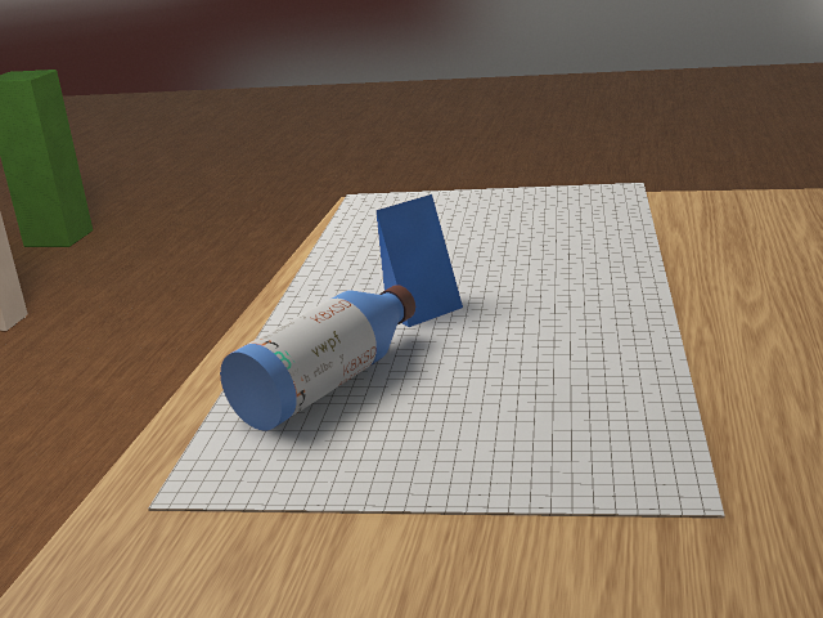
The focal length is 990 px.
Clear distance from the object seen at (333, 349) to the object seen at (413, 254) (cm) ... 1.6 centimeters
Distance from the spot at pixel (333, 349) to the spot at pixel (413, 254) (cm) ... 16.2 centimeters
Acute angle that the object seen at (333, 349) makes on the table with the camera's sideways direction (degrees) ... 52°
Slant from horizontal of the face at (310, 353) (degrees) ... 53°
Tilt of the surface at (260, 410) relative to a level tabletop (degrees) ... 90°
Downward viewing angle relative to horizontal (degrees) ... 24°
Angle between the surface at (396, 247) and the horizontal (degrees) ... 70°
